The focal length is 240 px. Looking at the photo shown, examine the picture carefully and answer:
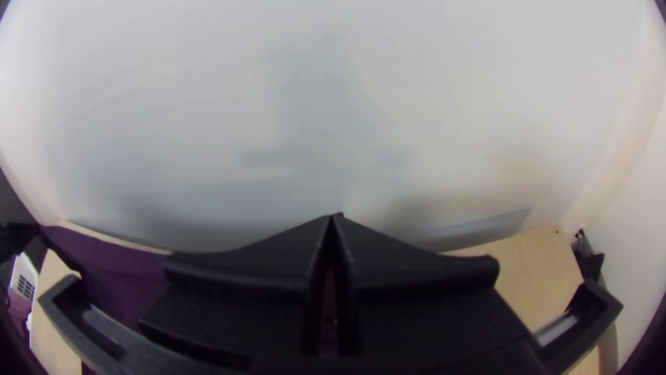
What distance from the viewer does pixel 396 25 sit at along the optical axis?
6.13 inches

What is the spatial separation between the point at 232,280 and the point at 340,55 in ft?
0.56

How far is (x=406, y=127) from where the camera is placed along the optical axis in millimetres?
219

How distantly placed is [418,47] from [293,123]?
0.13 metres

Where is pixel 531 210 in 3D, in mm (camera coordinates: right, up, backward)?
(412, -108, -362)

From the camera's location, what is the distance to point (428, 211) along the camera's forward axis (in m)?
0.31

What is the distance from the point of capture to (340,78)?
0.18 meters

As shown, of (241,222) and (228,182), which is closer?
(228,182)

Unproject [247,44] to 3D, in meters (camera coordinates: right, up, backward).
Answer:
(-0.066, 0.088, -0.160)

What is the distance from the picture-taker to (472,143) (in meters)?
0.24

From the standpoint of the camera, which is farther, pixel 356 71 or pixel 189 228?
pixel 189 228

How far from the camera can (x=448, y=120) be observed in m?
0.22

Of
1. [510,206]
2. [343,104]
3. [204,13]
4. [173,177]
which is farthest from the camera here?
[510,206]

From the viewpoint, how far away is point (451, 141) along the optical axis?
0.23 m

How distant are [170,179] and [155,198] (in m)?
0.06

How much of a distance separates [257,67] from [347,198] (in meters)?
0.18

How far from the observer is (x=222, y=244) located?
332 millimetres

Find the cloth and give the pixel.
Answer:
(111, 271)
